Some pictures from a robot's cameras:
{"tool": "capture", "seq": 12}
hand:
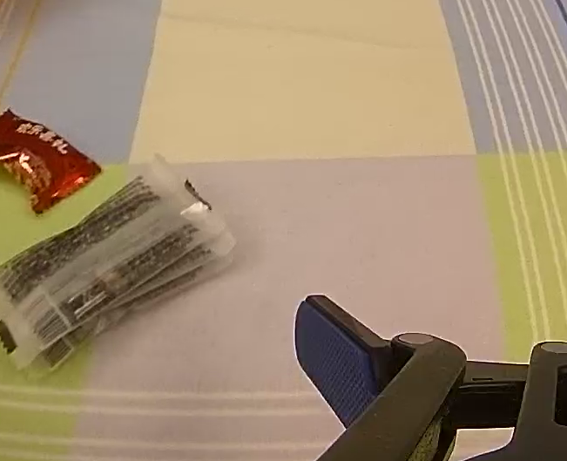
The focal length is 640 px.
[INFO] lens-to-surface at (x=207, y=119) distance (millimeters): 279
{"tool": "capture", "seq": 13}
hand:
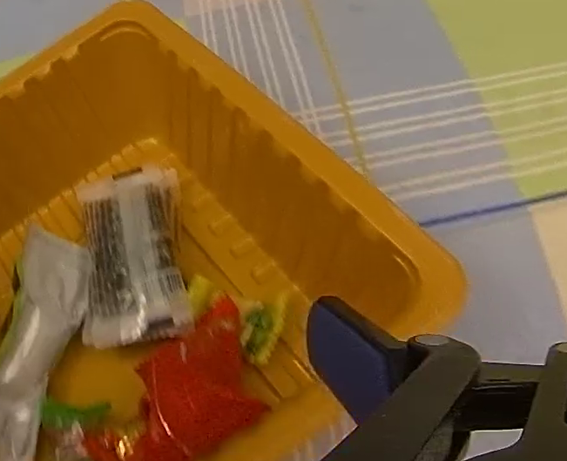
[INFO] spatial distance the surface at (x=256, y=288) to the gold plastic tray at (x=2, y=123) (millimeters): 141
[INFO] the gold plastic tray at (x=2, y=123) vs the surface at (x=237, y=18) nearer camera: gold plastic tray at (x=2, y=123)
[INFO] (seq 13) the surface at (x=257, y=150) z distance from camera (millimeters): 262
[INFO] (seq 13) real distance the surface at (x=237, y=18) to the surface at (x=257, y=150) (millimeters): 157
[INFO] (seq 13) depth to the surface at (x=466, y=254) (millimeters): 286
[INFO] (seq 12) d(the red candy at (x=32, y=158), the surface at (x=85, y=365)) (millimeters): 90
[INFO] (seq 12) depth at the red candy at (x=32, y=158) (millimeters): 248
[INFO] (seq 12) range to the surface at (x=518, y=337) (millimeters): 223
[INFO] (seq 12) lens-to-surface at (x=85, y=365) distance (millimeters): 216
